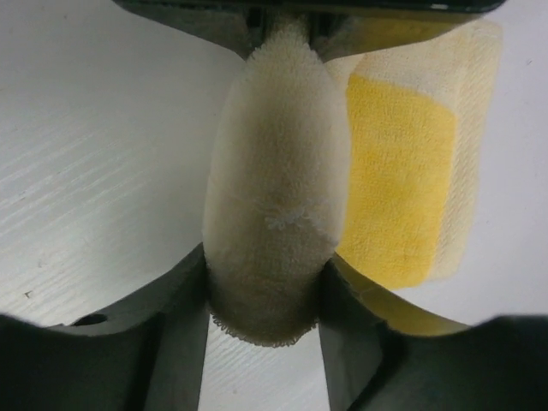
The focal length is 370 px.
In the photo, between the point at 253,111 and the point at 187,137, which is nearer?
the point at 253,111

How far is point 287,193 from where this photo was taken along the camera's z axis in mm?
103

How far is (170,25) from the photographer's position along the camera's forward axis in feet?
0.261

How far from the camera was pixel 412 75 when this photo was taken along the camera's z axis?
166mm

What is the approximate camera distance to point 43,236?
0.130m

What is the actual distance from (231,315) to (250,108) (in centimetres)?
6.4

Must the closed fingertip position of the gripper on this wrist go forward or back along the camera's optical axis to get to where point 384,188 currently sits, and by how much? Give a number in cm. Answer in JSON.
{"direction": "forward", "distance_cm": 2.5}

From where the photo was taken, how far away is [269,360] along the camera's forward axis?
0.585 feet

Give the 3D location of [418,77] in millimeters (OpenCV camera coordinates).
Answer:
(65, -57, 167)

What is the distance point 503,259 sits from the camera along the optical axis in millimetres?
221

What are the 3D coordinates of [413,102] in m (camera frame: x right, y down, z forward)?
(0.063, -0.047, 0.169)

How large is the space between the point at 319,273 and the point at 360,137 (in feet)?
0.237

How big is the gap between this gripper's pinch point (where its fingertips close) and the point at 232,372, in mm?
67

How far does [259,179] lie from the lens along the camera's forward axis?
0.102 meters

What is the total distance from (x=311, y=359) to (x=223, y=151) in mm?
129

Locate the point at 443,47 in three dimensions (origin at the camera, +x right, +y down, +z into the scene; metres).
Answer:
(0.076, -0.071, 0.168)

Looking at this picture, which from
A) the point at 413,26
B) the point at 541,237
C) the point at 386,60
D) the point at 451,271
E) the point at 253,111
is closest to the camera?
the point at 413,26

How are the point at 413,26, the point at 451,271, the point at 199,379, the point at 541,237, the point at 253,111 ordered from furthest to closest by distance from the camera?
the point at 541,237 → the point at 451,271 → the point at 199,379 → the point at 253,111 → the point at 413,26

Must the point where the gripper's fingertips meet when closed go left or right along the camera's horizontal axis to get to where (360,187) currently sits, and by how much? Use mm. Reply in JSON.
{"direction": "right", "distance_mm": 44}

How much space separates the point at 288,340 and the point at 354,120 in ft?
0.310

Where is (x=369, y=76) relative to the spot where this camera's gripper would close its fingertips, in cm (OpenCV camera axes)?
(4.5, -7.2, 0.8)

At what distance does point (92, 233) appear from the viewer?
0.136 meters

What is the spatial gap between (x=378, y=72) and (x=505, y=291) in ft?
0.536

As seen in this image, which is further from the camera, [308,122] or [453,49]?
[453,49]

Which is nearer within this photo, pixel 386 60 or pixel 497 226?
pixel 386 60

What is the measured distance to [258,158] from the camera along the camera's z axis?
0.101 metres

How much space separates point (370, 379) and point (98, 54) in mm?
125
